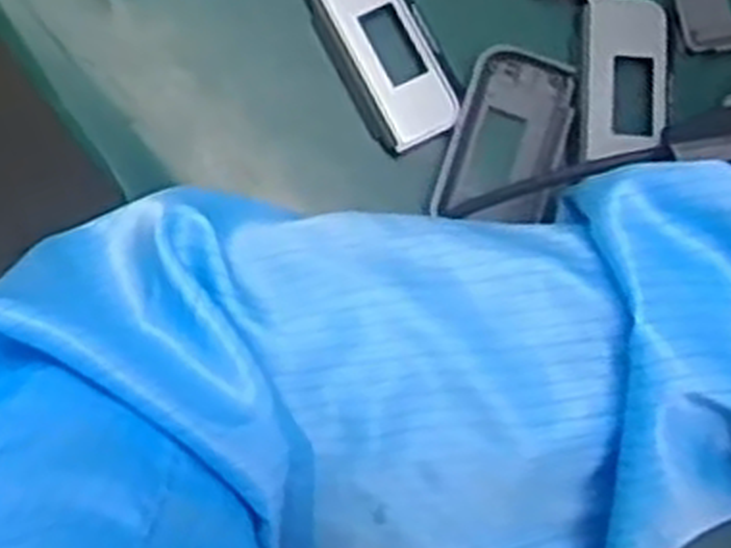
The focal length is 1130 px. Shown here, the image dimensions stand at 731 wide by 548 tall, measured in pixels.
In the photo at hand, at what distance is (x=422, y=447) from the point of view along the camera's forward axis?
1.116 ft

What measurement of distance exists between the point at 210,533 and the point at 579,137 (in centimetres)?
22.2

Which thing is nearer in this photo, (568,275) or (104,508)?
(104,508)

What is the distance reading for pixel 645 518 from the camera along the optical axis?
0.354 meters

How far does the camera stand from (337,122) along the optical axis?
0.424 m

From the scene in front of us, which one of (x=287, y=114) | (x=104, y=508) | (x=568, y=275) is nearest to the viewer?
(x=104, y=508)

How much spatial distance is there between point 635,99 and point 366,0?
0.104 m

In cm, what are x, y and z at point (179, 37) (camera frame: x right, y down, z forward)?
(-7.1, -9.1, 42.2)

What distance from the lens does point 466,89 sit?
425 millimetres

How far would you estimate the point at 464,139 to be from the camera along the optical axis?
0.424 metres

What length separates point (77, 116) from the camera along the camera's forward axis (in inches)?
15.94

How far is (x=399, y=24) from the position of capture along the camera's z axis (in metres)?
0.424

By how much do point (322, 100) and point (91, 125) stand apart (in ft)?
0.286

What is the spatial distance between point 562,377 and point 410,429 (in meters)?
0.047

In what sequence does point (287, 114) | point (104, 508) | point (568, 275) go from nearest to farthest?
point (104, 508) → point (568, 275) → point (287, 114)

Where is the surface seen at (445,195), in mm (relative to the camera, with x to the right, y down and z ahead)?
(27, -29, 422)

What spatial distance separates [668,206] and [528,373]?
0.215 feet

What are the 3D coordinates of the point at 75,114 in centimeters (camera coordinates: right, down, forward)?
(-10.8, -5.9, 40.4)

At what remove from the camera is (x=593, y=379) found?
34.6cm

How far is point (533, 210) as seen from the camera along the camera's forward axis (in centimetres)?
41.3

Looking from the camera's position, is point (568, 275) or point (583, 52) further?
point (583, 52)

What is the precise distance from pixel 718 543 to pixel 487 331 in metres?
0.165
